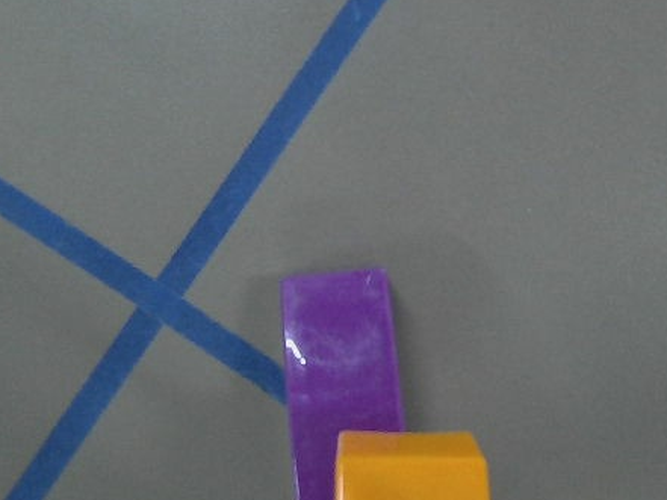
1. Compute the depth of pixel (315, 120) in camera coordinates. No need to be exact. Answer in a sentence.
It's about 22 centimetres away.
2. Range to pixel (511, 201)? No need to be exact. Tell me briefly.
Depth: 22 centimetres.
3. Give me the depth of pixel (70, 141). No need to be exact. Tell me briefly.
Maybe 22 centimetres.
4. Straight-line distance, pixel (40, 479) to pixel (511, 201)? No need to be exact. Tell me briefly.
approx 17 centimetres
